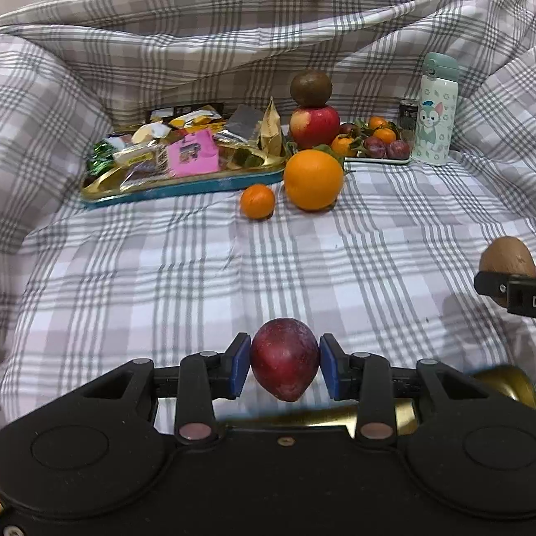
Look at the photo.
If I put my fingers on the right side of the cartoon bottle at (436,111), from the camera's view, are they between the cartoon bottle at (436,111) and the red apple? no
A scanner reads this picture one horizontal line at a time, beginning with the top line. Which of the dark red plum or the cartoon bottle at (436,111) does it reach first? the cartoon bottle
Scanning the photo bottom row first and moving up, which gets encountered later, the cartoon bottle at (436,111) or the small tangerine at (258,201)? the cartoon bottle
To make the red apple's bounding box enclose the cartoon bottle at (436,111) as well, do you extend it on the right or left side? right
